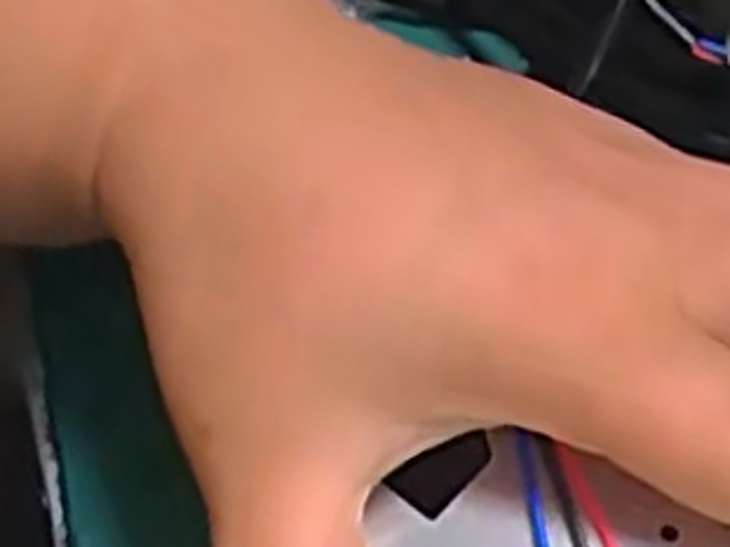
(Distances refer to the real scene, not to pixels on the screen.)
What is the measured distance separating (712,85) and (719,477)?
132mm

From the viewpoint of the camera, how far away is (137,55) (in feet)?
0.811

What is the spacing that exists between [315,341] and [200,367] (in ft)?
0.072

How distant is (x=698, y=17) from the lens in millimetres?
340

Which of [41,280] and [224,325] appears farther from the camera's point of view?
[41,280]

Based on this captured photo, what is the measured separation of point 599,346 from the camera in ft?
0.717

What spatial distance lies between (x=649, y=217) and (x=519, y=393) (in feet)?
0.120

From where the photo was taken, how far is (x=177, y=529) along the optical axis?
30.3cm

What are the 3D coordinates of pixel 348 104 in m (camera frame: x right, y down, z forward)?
(-0.003, -0.027, 0.236)

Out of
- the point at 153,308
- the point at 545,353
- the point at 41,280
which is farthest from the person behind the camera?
the point at 41,280

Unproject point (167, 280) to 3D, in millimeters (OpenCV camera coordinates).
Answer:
(-32, 1, 241)

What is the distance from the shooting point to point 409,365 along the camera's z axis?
22.3cm

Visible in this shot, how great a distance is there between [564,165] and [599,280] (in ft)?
0.076

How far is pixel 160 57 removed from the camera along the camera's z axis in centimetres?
24.6

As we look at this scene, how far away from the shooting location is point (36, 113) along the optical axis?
0.818 feet

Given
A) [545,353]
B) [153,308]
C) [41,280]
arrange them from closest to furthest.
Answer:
[545,353] → [153,308] → [41,280]

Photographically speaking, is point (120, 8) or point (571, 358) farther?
point (120, 8)

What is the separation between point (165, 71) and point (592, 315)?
8.3 centimetres

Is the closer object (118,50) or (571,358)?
(571,358)

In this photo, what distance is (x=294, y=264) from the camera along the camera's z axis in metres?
0.226

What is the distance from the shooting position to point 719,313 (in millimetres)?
227

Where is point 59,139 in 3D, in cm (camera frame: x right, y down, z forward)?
(-5.0, -2.2, 24.9)
